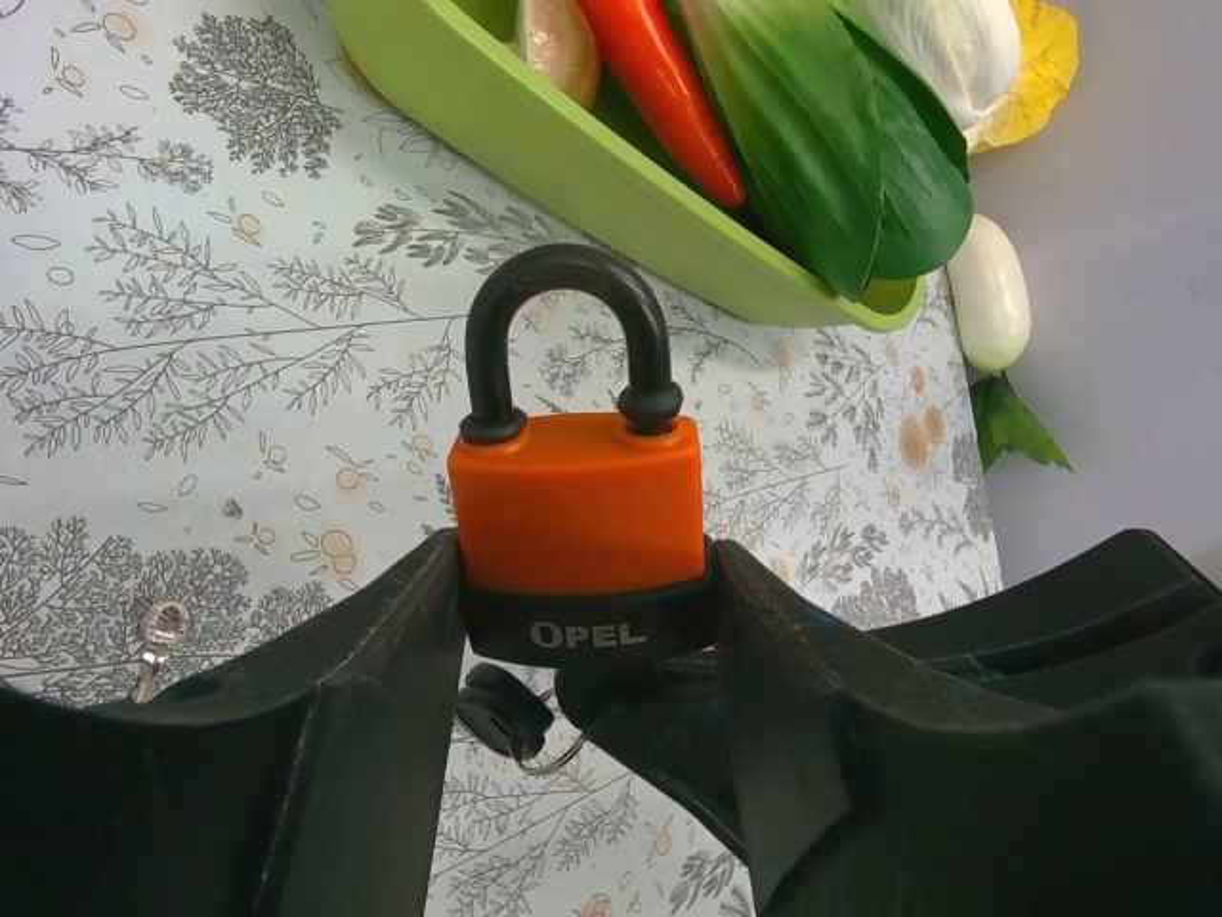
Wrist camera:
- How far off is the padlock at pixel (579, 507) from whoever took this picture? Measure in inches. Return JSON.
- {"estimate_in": 4.7}
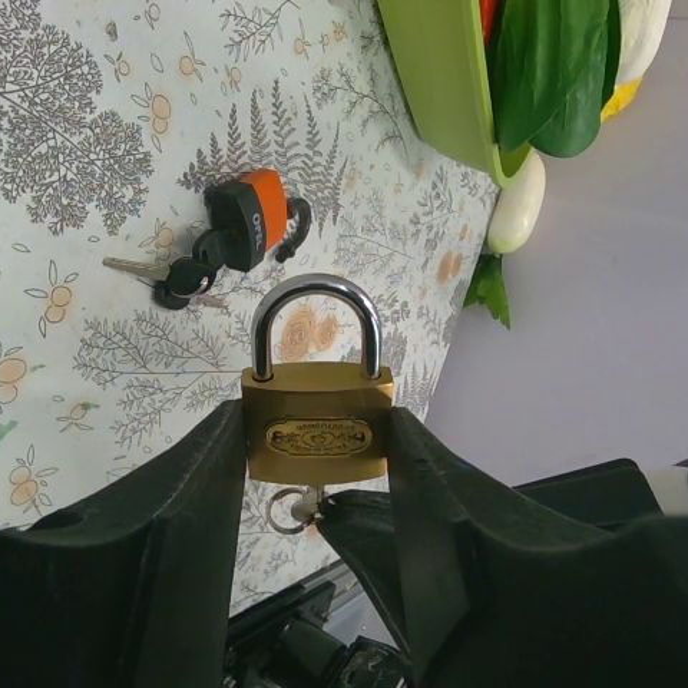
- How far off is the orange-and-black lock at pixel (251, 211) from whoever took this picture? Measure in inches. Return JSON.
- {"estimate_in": 11.4}
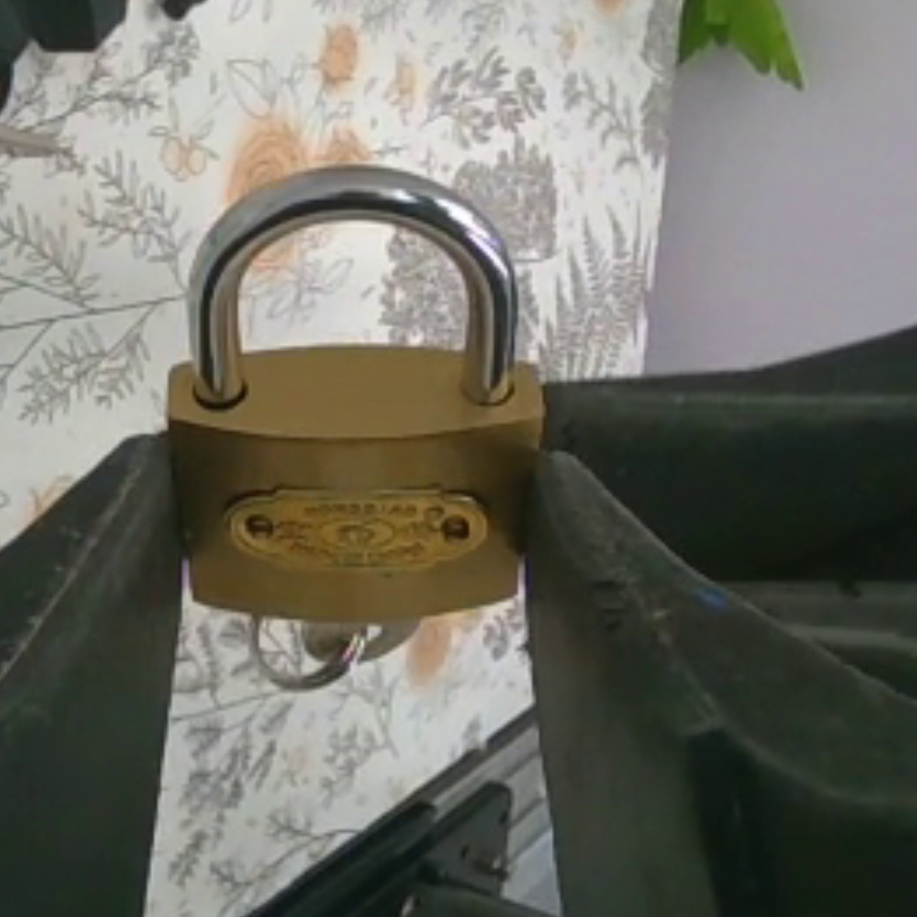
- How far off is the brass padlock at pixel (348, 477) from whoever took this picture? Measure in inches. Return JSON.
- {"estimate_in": 5.3}
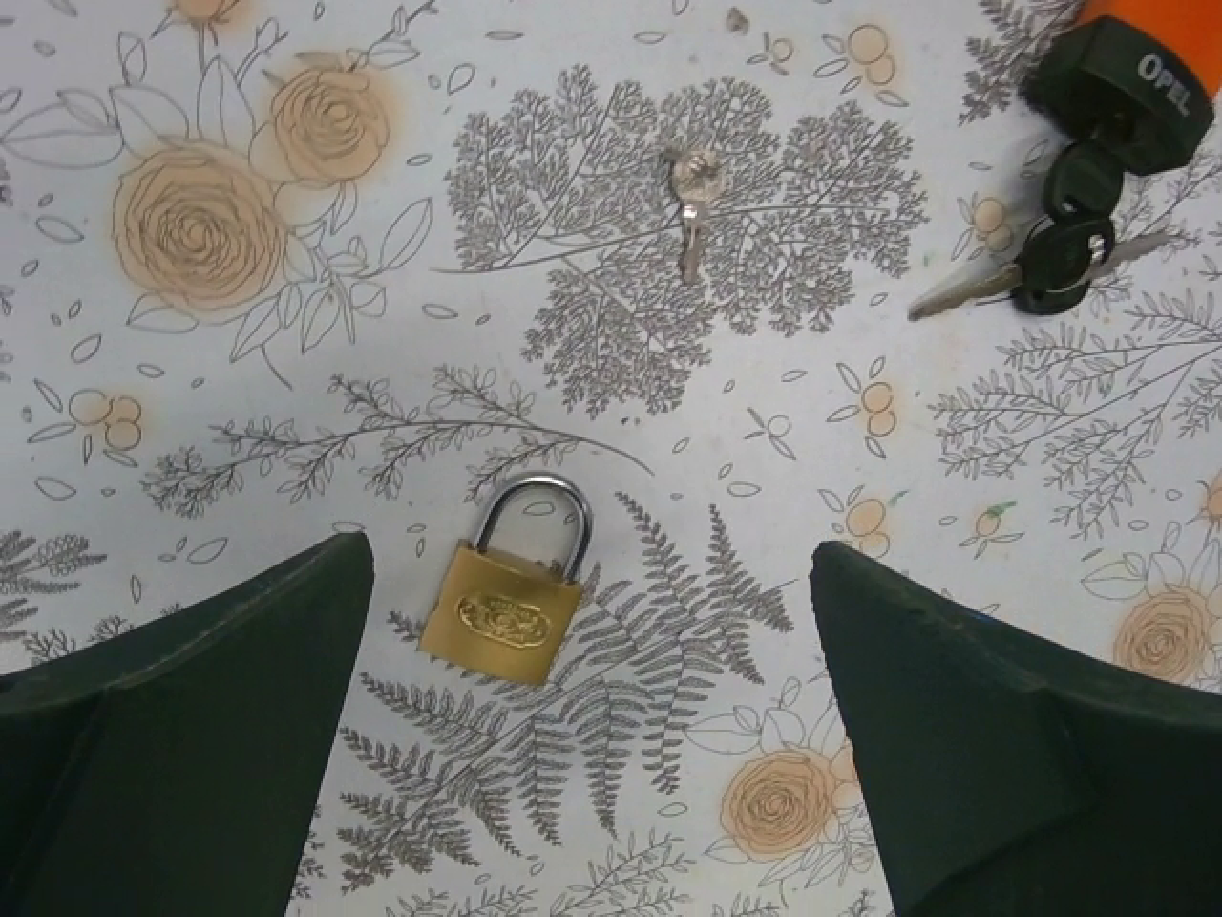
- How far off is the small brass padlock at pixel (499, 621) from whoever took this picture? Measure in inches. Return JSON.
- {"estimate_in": 7.9}
